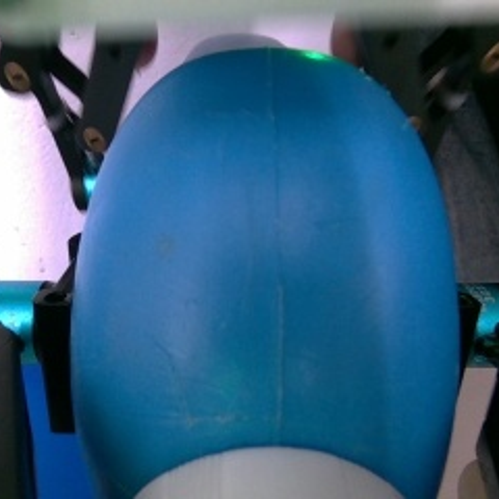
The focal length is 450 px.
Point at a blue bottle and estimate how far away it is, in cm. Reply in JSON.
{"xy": [263, 281], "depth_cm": 6.1}
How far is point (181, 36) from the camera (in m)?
0.24
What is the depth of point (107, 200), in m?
0.07
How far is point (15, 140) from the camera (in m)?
0.27
